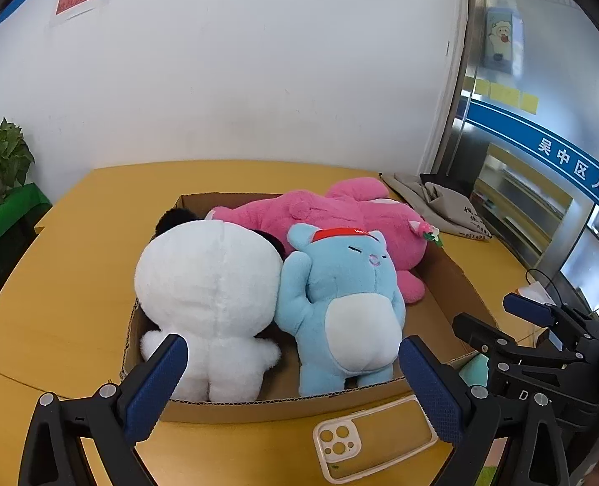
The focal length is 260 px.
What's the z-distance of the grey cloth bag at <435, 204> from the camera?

644 millimetres

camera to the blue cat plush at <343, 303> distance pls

231 millimetres

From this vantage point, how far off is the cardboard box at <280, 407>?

173 millimetres

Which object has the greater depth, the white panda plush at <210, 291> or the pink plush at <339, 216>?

the pink plush

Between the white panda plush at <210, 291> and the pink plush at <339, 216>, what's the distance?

217 millimetres

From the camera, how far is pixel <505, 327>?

365 millimetres

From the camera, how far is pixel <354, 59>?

669 millimetres

